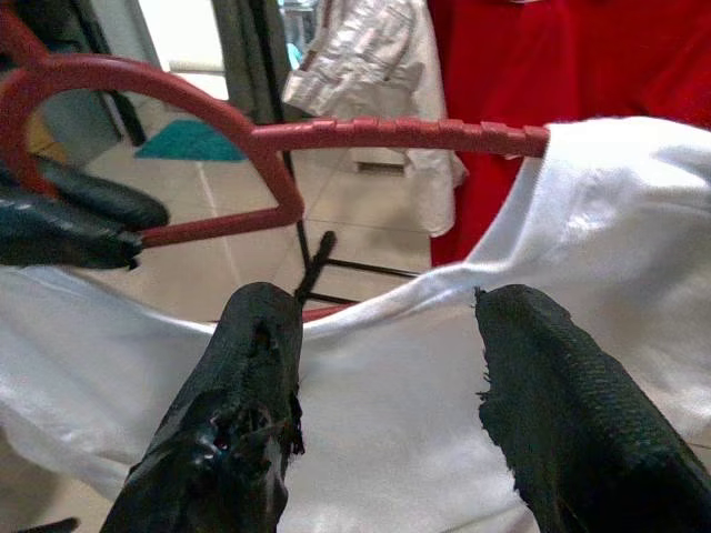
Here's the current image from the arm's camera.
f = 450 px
What's the z-distance of point (672, 98) from the camera? I need it in cm. Tell me briefly.
Close to 57.5 cm.
For this photo, is point (547, 137) or point (664, 78) closer to the camera? Answer in a sentence.
That would be point (547, 137).
Depth of point (670, 66) from the viewer? I need it in cm. Answer in a sentence.
It's 57.2 cm away.
Could you figure out which of point (329, 92) and point (653, 69) is farther away? Answer in a sentence.
It's point (329, 92).
